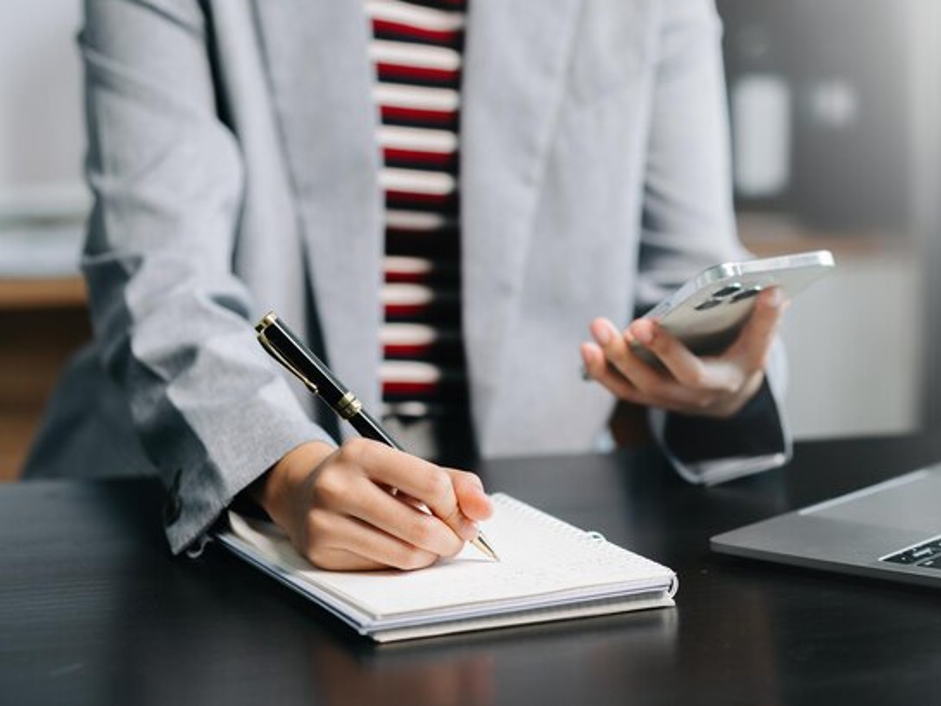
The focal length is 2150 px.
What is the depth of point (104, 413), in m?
1.318
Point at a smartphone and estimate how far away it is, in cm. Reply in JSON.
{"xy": [731, 299], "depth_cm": 105.0}
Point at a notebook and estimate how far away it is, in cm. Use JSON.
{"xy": [470, 577], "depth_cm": 87.0}
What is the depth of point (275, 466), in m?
0.969
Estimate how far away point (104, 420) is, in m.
1.318
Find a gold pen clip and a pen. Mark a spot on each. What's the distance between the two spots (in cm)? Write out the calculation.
Gold pen clip: pixel (278, 354), depth ~ 93.4 cm
Pen: pixel (328, 389), depth ~ 93.4 cm
Offset in the image plane ~ 2.6 cm
Depth offset = 93.4 - 93.4 = 0.0 cm
Distance = sqrt(offset in the image plane**2 + depth offset**2) = sqrt(2.6**2 + 0.0**2) = 2.6 cm
